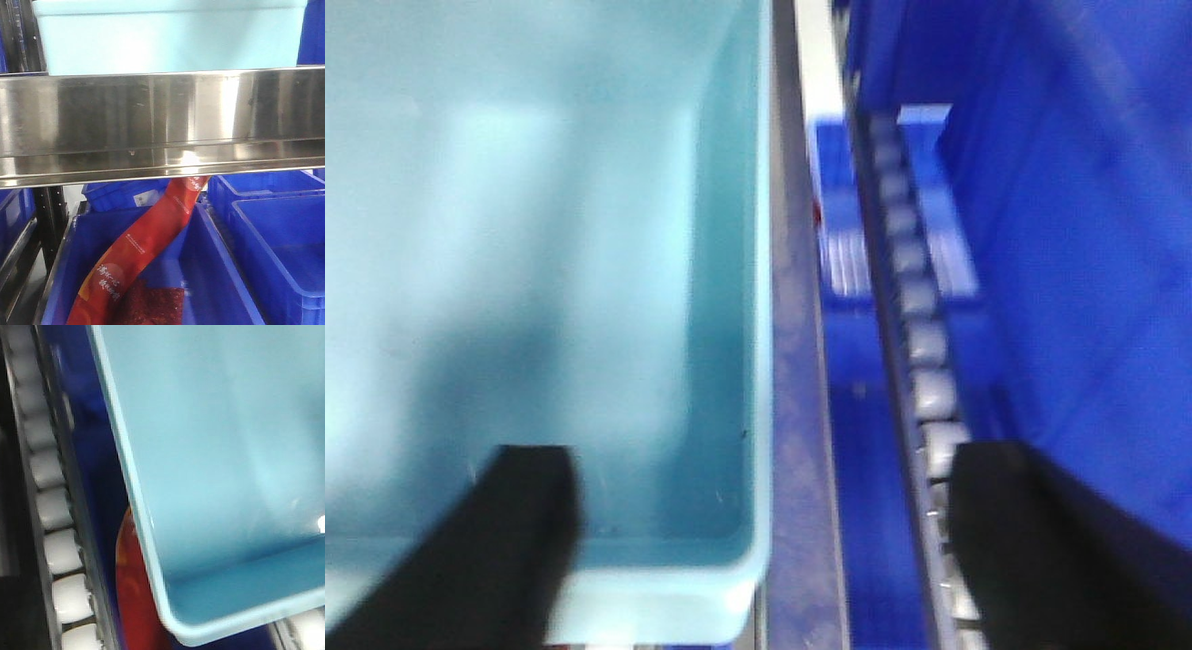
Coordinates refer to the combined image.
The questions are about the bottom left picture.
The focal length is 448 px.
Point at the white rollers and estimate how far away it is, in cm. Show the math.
Position in the image: (66, 594)
Edge pixels: (67, 576), (77, 621)
Size in pixels = sqrt((77 - 67)**2 + (621 - 576)**2) = 46 px
Actual size ~ 3.2 cm
Distance = focal length * actual size / size in pixels = 448 * 3.2 / 46 = 31.2 cm
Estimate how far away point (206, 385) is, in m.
0.319
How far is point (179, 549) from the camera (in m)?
0.291
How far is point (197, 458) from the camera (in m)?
0.307
